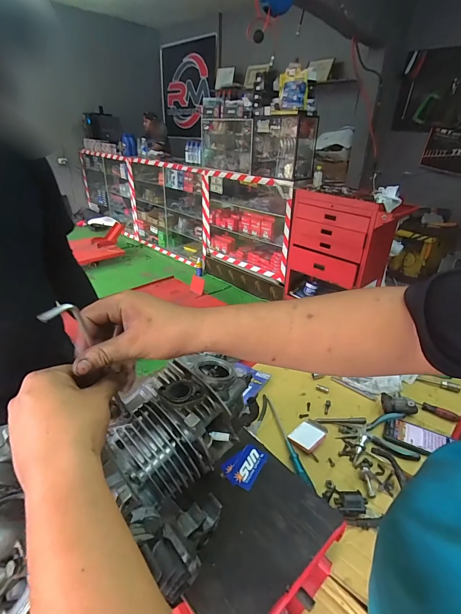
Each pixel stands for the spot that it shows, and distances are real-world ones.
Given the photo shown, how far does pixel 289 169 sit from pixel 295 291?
0.96 meters

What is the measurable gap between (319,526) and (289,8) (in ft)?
8.08

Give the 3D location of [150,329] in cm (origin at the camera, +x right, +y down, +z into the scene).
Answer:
(-8.0, 2.2, 32.3)

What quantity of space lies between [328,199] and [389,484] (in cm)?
182.9

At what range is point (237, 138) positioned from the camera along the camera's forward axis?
102.70 inches

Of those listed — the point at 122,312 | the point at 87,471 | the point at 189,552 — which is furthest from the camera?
the point at 189,552

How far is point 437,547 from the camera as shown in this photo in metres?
0.25

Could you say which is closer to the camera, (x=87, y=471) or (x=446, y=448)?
(x=87, y=471)

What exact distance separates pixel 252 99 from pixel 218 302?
1.53 metres

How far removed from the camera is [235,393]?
0.42 meters

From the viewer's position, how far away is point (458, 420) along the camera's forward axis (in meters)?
0.86

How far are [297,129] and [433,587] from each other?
255.3 cm

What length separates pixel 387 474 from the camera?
732mm

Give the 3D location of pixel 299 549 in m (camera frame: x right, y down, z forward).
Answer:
(0.095, 0.334, 0.452)

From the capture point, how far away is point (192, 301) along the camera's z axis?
264.5 centimetres

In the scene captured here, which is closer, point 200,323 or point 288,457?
point 200,323

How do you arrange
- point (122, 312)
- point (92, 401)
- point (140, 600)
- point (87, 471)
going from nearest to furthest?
point (140, 600) < point (87, 471) < point (92, 401) < point (122, 312)

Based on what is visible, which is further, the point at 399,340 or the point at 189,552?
the point at 189,552

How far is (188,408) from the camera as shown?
39.1 cm

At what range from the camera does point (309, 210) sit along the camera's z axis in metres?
2.27

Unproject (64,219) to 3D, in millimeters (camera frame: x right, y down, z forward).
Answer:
(-389, -207, 758)

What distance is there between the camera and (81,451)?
0.760ft

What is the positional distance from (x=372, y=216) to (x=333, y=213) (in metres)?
0.26
